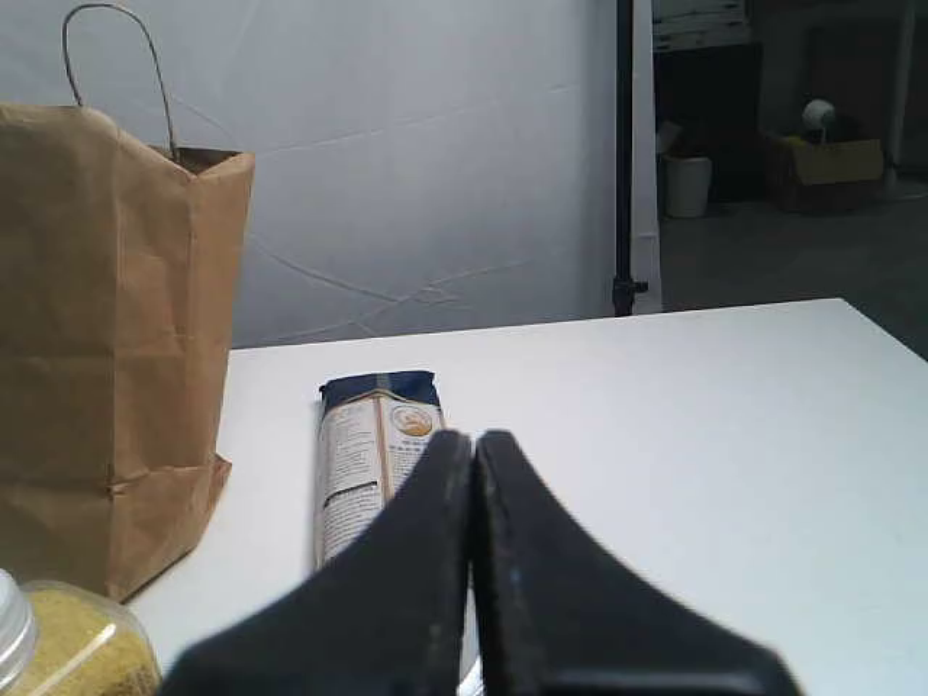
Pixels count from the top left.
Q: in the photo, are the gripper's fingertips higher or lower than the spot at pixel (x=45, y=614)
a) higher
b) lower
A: a)
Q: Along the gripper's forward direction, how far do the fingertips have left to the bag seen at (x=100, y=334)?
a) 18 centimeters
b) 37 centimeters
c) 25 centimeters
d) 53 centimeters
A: c)
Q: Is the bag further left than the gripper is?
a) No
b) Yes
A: b)
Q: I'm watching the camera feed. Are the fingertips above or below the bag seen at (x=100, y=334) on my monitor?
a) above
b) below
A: b)
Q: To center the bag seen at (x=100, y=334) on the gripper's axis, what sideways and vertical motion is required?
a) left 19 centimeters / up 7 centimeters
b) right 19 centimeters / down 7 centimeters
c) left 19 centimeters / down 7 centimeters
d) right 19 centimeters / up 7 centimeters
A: c)
